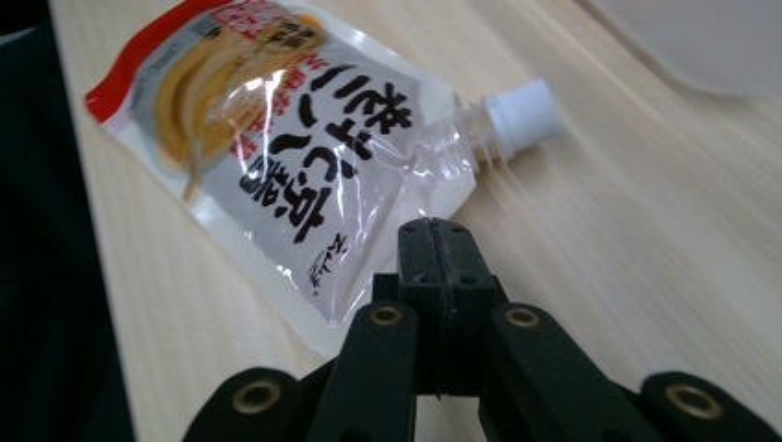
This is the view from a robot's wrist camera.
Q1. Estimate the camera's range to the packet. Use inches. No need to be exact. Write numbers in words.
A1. five inches

